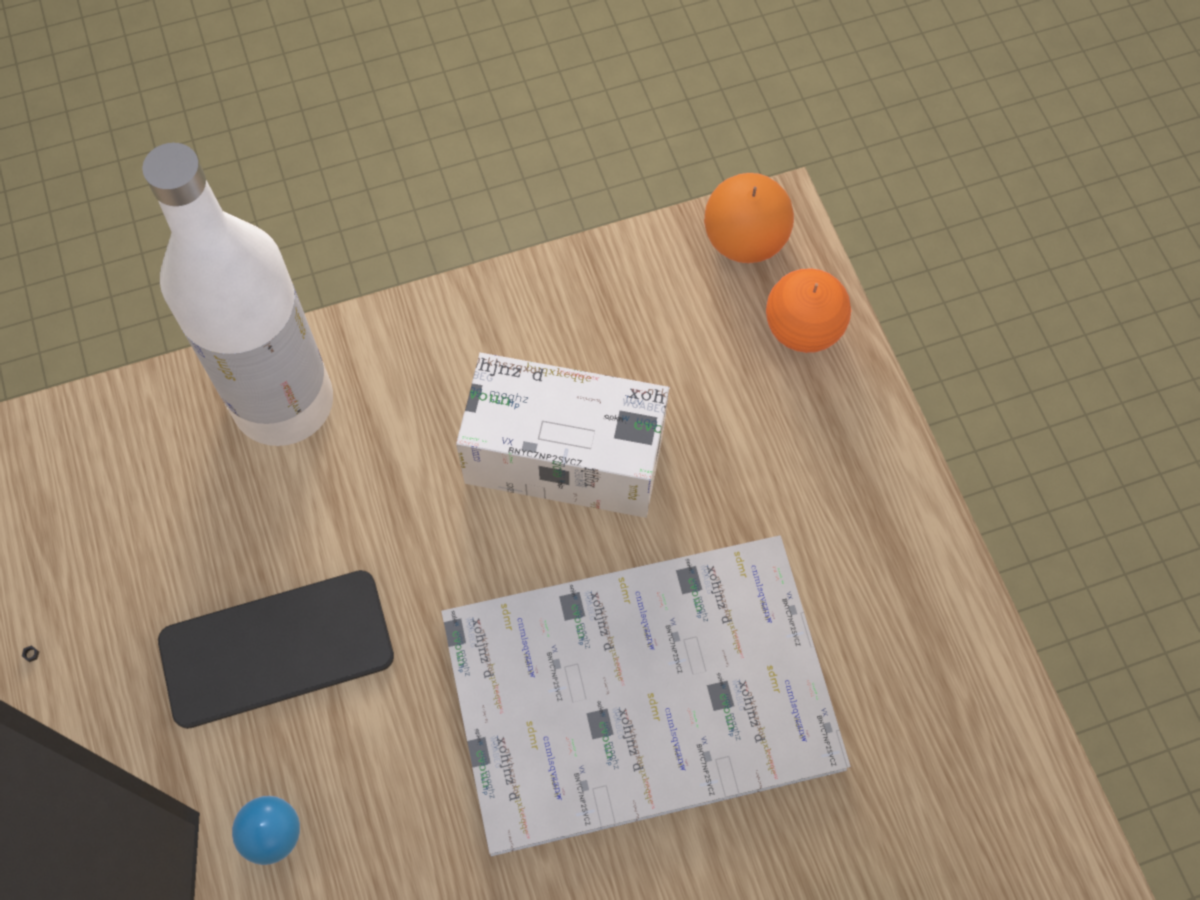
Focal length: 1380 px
Q1. How far would I have to move to get from the ball at (x=266, y=830) to the bottle at (x=237, y=307) in a straight line?
Options: 207 mm | 327 mm
A1. 327 mm

Q2. Give me the range from the camera to the phone at (x=274, y=649).
Options: 948 mm | 1906 mm | 3834 mm
A2. 948 mm

Q3. The box at (x=562, y=434) is how far from the camera?
Options: 608 mm | 940 mm | 393 mm | 254 mm
A3. 940 mm

